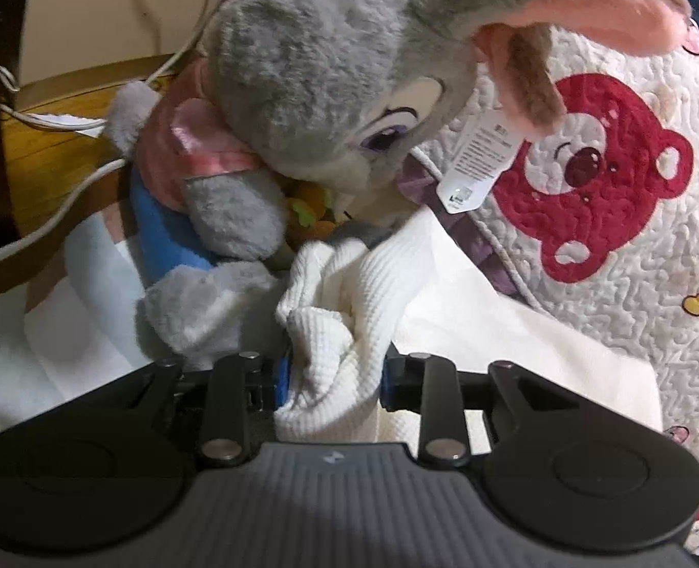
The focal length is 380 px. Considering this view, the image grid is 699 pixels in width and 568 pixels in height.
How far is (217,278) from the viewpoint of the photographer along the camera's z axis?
0.283 metres

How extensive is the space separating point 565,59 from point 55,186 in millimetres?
598

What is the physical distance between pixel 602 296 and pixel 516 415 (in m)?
0.452

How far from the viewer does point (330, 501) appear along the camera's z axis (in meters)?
0.053

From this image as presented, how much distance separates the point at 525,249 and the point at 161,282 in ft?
1.352

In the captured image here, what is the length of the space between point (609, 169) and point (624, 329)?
8.51 inches

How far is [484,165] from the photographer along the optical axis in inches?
11.21

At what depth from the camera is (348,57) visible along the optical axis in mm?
192

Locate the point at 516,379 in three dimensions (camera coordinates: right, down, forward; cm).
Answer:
(4.2, 2.4, 8.7)

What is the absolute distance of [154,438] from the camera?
6.1 cm

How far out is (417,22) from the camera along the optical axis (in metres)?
0.189

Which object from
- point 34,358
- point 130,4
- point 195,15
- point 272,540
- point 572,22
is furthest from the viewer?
point 195,15

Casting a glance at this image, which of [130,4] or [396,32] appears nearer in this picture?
[396,32]

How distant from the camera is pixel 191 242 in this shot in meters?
0.305

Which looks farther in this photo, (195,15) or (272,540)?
(195,15)

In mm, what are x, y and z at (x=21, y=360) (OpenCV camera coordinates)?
(-272, 73, 228)

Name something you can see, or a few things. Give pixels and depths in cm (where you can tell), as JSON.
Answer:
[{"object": "striped bedsheet", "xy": [20, 343], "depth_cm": 22.9}, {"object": "cream waffle-knit garment", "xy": [455, 322]}, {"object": "grey plush rabbit", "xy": [327, 77], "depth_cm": 19.7}]

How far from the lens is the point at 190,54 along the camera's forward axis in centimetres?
48.0
